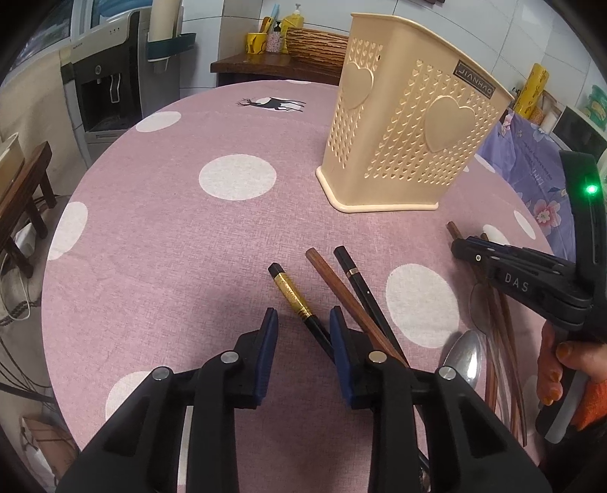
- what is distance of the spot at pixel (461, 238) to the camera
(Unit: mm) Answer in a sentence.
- The distance between the lens and the spot at pixel (461, 238) is 199 millimetres.
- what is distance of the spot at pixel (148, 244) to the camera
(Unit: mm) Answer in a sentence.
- The distance between the lens and the spot at pixel (148, 244) is 139 millimetres.
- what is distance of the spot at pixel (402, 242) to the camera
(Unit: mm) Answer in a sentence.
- The distance between the lens and the spot at pixel (402, 242) is 184 millimetres.
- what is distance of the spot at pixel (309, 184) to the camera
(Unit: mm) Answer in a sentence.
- The distance between the lens and the spot at pixel (309, 184) is 203 millimetres.
